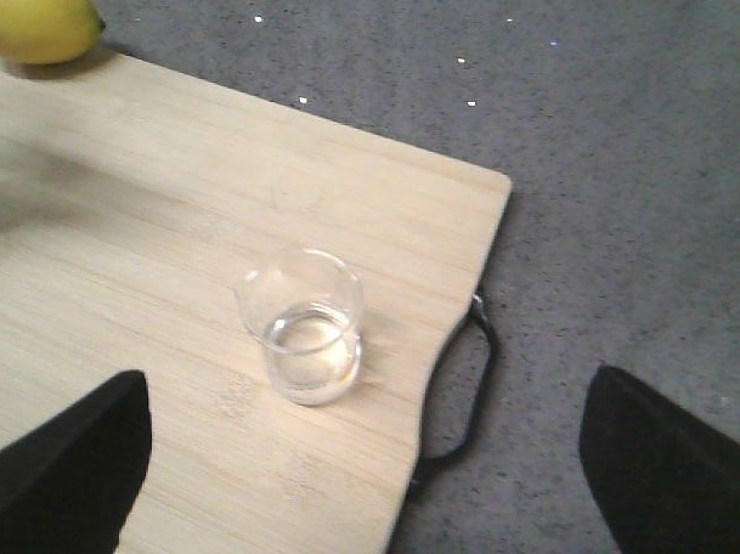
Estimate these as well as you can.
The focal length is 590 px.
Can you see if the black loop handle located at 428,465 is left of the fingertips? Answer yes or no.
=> No
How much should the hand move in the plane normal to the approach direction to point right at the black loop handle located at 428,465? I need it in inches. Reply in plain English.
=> To center the black loop handle located at 428,465 on the tool axis, the gripper moves 0.9 in right and 4.3 in down.
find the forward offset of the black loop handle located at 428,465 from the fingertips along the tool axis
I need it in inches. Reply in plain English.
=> To be level with the black loop handle located at 428,465, the gripper must still advance 4.5 in.
